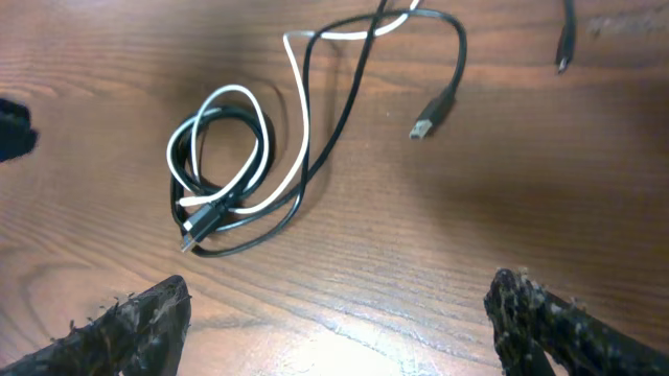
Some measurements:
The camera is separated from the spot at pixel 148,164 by 32.3 centimetres.
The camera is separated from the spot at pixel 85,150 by 36.6 centimetres.
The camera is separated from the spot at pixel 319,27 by 28.8 centimetres.
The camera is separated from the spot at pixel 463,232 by 20.4 centimetres.
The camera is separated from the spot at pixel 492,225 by 19.9 centimetres.
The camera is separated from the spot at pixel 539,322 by 7.2 centimetres.
